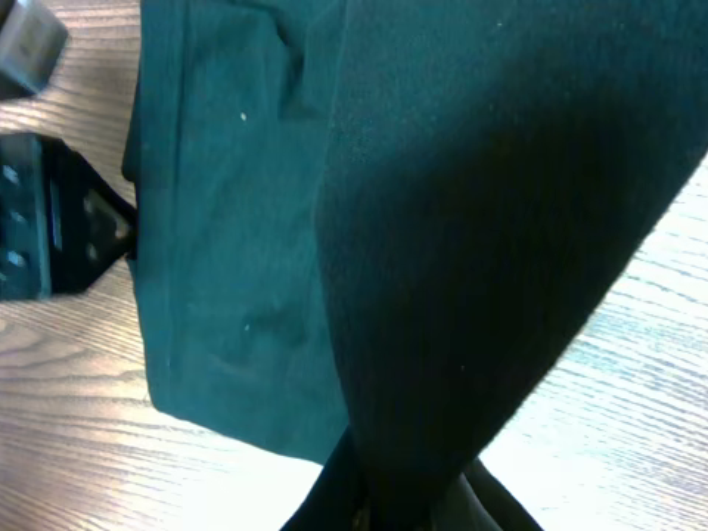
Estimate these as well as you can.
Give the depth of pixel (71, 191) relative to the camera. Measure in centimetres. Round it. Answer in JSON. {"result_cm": 21}
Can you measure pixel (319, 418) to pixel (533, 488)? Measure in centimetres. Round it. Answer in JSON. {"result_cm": 12}
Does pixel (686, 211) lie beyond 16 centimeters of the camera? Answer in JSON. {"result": true}
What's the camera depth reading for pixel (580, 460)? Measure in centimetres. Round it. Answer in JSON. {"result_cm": 24}
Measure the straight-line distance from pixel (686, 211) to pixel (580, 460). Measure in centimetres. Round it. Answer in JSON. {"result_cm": 13}
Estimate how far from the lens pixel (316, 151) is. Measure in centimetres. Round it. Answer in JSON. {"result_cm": 25}
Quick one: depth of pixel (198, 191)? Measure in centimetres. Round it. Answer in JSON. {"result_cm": 28}
